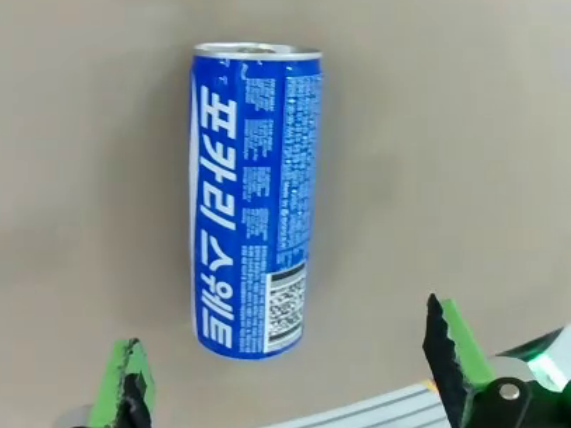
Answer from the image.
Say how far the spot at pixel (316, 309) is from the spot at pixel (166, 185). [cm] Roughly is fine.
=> 11 centimeters
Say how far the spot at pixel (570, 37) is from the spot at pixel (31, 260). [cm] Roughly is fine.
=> 32 centimeters
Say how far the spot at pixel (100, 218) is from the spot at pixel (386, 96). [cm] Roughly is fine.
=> 15 centimeters
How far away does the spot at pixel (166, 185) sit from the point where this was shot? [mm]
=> 231 millimeters
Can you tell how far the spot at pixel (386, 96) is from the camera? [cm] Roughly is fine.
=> 24 centimeters
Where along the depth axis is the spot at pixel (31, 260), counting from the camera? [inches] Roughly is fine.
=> 9 inches
